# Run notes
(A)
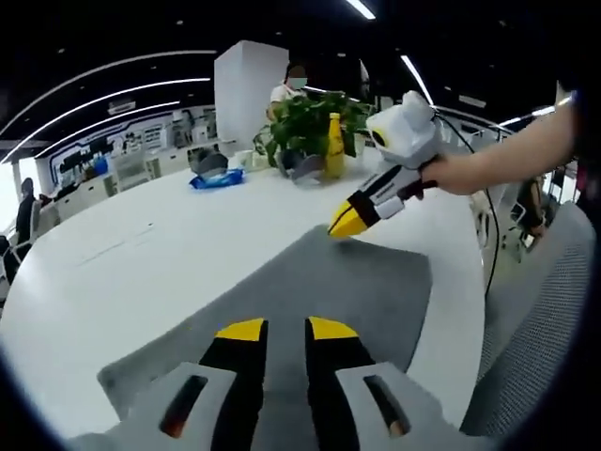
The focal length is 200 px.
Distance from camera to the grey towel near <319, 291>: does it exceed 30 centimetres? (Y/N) N.
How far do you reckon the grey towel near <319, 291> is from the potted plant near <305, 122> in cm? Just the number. 51.4
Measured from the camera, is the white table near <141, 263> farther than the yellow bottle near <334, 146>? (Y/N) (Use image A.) N.
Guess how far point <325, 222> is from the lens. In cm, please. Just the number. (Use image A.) 35.8
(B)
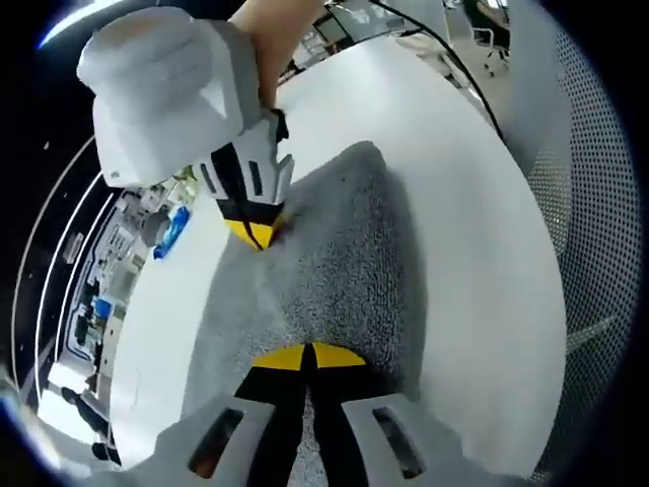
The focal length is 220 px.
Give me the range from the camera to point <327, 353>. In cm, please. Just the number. 9.0
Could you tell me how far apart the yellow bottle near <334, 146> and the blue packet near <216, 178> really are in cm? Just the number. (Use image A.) 37.2
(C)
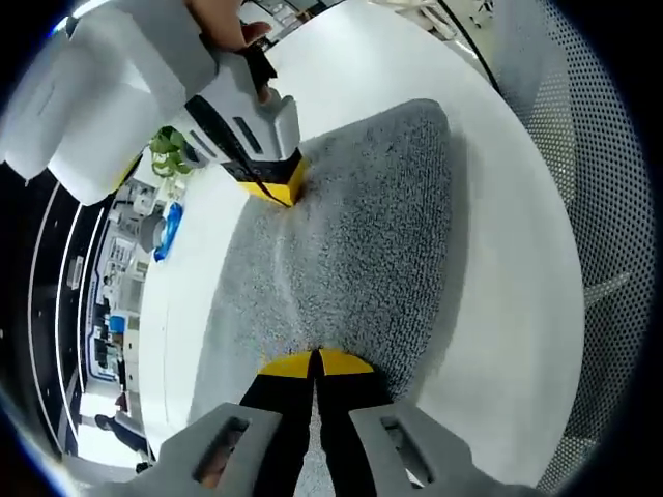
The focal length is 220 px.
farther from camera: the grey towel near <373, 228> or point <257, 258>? point <257, 258>
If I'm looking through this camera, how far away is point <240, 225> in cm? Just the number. 20.5
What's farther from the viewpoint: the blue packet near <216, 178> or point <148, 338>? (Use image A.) blue packet near <216, 178>
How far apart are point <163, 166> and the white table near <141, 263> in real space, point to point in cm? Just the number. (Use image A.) 248.8
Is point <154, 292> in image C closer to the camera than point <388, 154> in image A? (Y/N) N.
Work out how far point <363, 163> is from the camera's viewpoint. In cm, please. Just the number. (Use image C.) 13.2
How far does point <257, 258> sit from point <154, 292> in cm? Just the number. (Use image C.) 59.6
